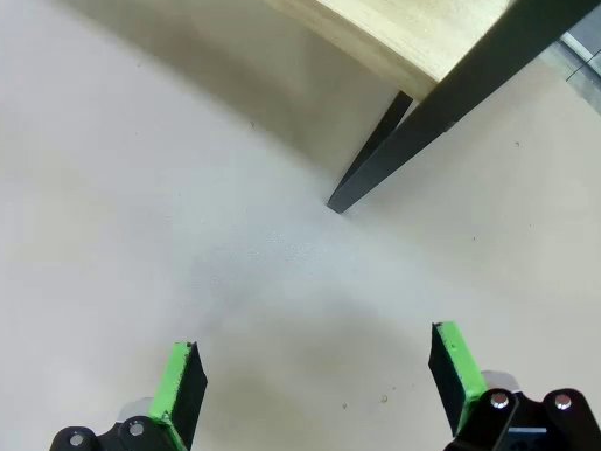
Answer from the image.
The range from the camera to point (466,63) is 8.7 cm.
Point (487,401) and point (355,356) differ in depth, and the closer of them is point (487,401).
The z-distance from the camera to point (170,73) is 25.9 cm.
Point (339,386) and point (466,63) are 21.2 cm apart.
From point (239,80) to point (487,401) it is 23.6 cm.
Point (339,386) has a depth from the camera of 24.8 cm.
The distance between the camera and point (12,291) comes out to 22.9 cm.
Point (239,80) lies at roughly 26.4 cm from the camera.
